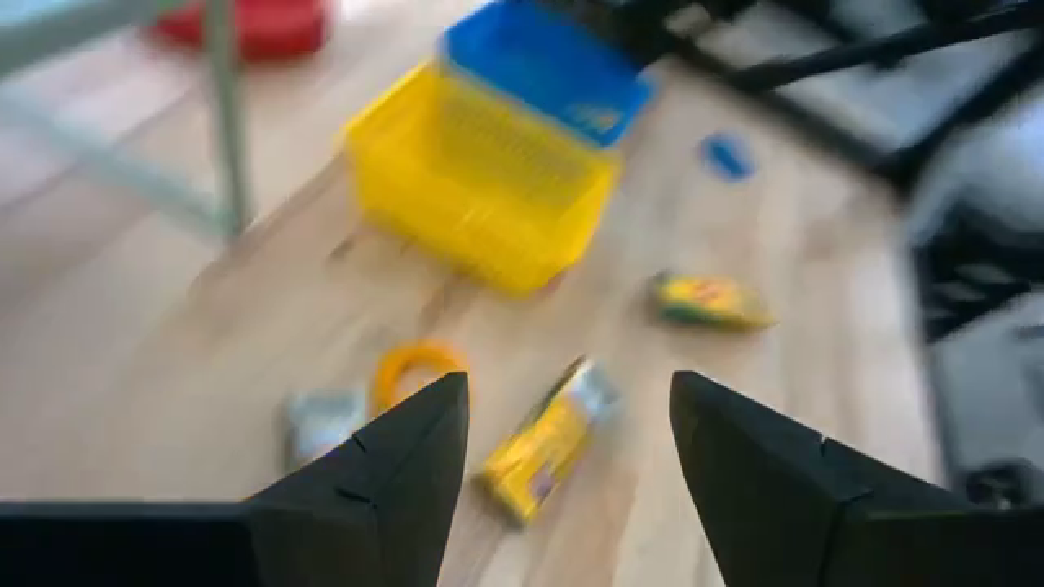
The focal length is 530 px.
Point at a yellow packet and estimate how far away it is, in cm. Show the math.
Position in the image: (547, 441)
Opposite edges: (528, 418), (577, 462)
Apparent span = sqrt((577 - 528)^2 + (462 - 418)^2) = 66 px
Real span ≈ 3.3 cm
Distance from the camera = focal length * real span / apparent span = 530 * 3.3 / 66 = 26.5 cm
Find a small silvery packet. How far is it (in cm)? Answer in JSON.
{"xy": [327, 428], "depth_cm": 23.1}
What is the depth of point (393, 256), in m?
0.33
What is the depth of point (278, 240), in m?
0.30
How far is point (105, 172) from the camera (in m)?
0.29
